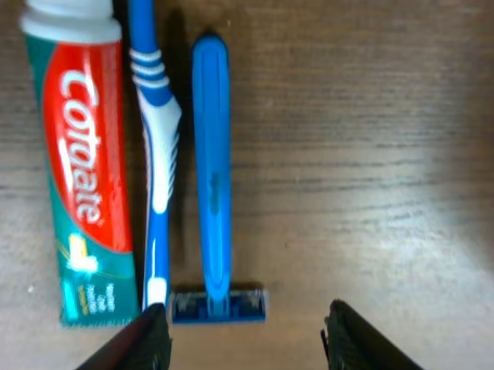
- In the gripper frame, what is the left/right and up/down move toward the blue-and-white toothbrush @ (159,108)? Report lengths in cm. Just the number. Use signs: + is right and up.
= -2.5, 5.0
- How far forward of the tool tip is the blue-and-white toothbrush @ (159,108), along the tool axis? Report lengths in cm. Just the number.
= 3.0
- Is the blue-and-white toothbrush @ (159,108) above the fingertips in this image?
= yes
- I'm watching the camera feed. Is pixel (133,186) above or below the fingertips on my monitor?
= above
